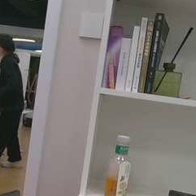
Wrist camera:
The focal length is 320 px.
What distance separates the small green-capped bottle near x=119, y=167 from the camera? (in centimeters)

97.9 centimeters

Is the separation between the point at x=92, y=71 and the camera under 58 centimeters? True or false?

False

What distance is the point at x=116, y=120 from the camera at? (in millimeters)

1216 millimeters

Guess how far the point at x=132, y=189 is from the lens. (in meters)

1.160 meters

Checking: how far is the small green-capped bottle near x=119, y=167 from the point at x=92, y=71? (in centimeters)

41.0 centimeters

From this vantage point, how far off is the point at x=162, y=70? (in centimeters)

108.9 centimeters

